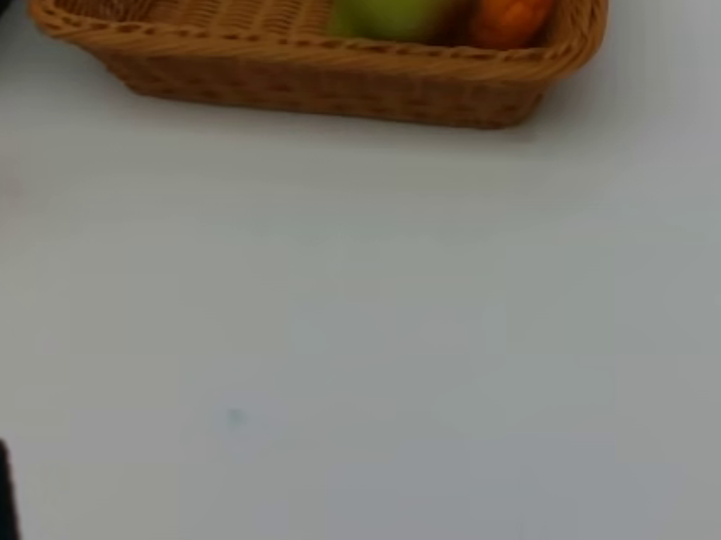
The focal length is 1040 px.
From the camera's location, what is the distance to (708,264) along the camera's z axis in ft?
1.608

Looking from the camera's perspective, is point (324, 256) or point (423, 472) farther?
point (324, 256)

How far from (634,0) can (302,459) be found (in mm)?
362

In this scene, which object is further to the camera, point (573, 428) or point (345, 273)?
point (345, 273)

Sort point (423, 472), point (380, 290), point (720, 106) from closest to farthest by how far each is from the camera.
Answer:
point (423, 472) → point (380, 290) → point (720, 106)

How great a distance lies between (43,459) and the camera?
1.454ft

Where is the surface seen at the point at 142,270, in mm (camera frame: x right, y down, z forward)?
(-105, 0, 505)

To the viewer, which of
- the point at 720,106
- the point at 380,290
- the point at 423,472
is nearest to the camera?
the point at 423,472

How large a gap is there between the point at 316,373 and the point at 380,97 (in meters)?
0.159

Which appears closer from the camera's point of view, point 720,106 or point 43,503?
point 43,503

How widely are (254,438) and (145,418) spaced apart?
4.9 centimetres

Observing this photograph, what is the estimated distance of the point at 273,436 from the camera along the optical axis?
44.3cm

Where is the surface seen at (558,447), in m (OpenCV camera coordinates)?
(0.082, 0.073, 0.433)

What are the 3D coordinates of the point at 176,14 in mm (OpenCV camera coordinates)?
(-110, -153, 623)

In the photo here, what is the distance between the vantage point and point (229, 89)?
556 millimetres

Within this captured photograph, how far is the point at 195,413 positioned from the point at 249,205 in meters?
0.122

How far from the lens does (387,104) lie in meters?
0.544

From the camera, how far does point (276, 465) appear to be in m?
0.434

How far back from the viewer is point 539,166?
537 millimetres

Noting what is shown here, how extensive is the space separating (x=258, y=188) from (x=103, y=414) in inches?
5.66

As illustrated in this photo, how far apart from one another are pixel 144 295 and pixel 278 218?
0.250ft

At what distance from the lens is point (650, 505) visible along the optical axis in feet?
1.361

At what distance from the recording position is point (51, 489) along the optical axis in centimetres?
43.4
